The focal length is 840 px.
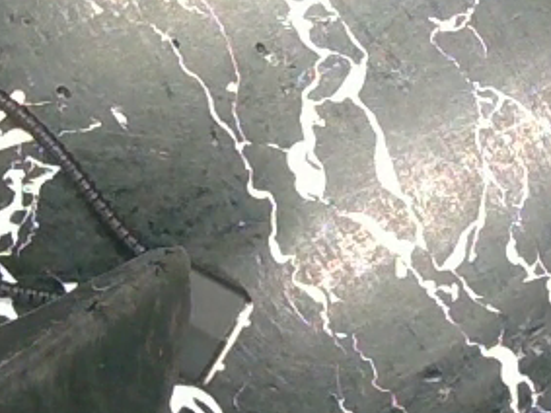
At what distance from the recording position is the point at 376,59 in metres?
0.296

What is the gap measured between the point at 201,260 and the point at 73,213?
43 millimetres

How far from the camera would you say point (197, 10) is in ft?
0.938

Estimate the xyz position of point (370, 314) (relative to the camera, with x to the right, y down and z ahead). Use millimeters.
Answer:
(36, 39, 306)

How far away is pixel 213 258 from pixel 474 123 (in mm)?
105

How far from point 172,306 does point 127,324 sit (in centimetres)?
2.1

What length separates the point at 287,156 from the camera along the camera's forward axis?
296 mm

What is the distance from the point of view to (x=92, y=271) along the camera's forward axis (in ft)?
0.953

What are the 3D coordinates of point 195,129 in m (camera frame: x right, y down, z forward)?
(-0.025, -0.026, 0.290)

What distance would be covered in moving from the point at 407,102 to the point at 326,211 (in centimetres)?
4.9

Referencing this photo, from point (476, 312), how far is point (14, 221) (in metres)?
0.162

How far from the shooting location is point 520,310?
0.315 m

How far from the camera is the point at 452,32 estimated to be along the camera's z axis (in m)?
0.299

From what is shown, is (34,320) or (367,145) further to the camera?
(367,145)

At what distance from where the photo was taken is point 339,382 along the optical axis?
307 mm

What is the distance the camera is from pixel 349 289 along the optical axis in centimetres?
30.4

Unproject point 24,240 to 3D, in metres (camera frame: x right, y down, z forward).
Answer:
(-0.076, 0.010, 0.286)

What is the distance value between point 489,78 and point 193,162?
0.111 m

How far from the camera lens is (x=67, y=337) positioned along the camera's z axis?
0.111 m

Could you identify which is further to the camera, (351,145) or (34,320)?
(351,145)
